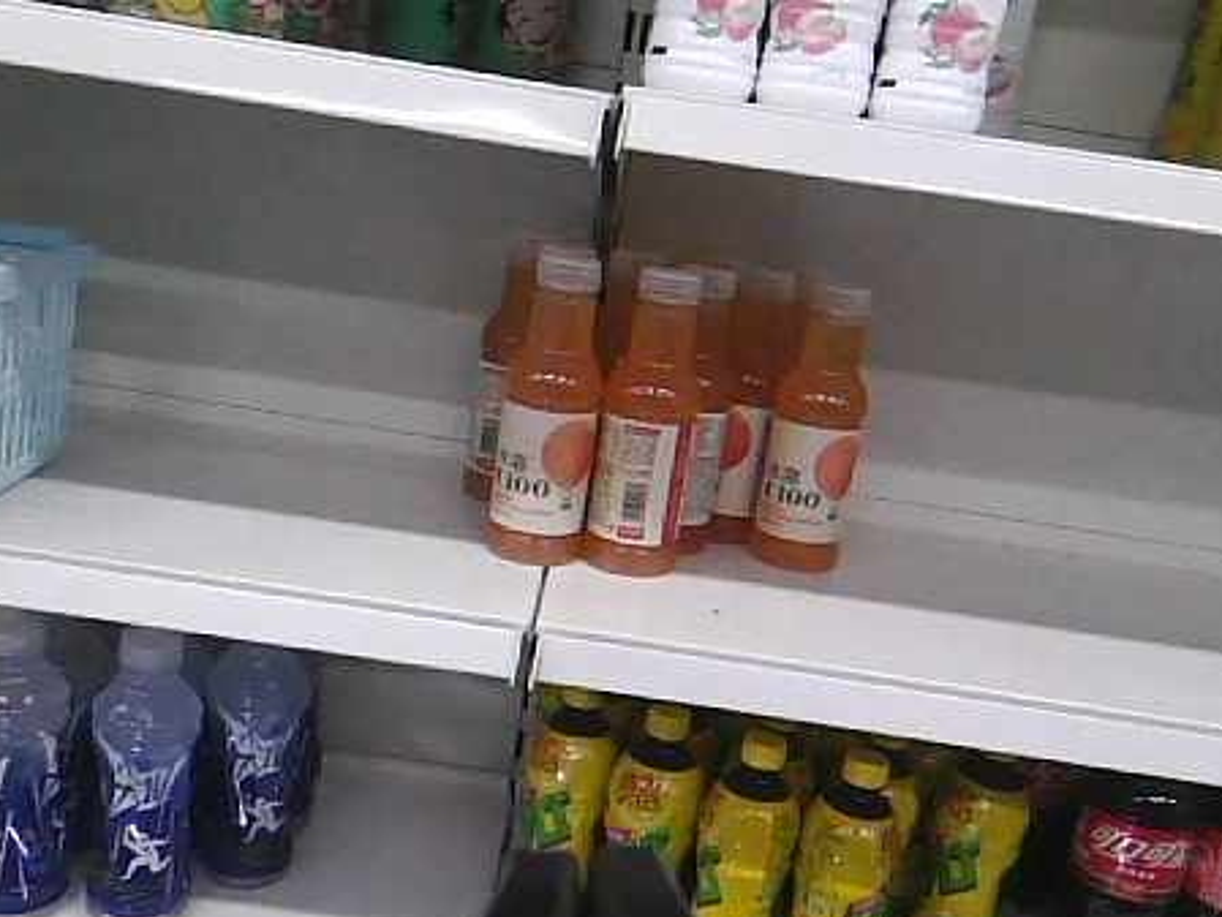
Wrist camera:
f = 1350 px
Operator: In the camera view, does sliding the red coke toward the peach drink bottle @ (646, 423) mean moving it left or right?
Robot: left
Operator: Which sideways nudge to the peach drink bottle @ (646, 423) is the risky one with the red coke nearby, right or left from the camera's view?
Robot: right
